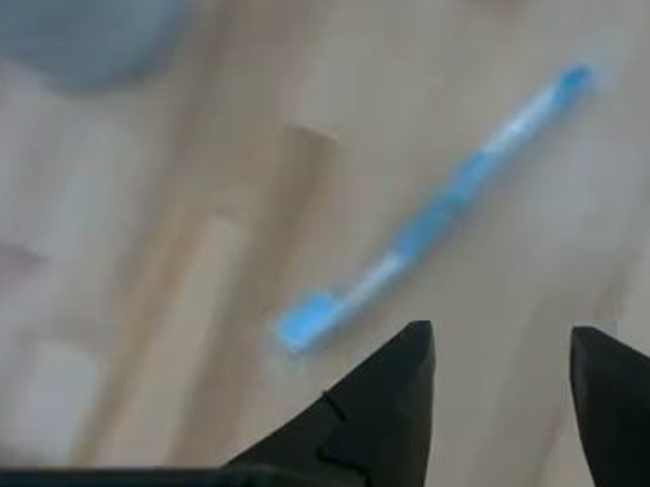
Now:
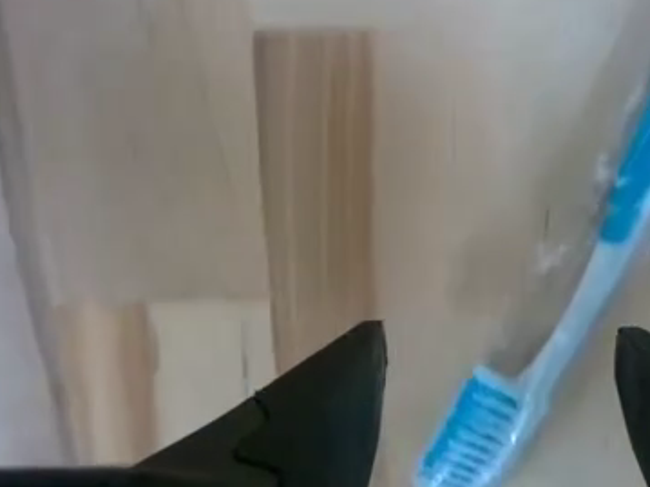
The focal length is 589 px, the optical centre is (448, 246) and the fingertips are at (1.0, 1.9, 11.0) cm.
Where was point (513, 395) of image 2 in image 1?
[337, 302]
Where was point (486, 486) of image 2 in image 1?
[309, 337]
